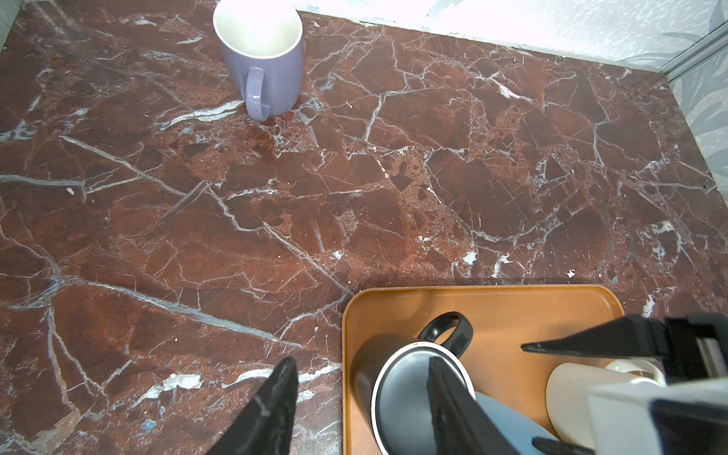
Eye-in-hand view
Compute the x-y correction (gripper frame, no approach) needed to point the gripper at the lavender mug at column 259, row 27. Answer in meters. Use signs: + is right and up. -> (-0.116, 0.148)
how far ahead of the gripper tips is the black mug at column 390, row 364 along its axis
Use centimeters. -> 6.1
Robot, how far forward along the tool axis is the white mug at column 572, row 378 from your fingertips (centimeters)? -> 12.0
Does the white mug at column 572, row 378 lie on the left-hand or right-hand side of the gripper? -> right
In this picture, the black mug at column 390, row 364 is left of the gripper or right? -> right
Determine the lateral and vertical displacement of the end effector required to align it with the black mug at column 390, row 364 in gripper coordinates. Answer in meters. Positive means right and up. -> (0.022, -0.077)
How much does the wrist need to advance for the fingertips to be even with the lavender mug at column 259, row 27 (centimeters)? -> 30.2
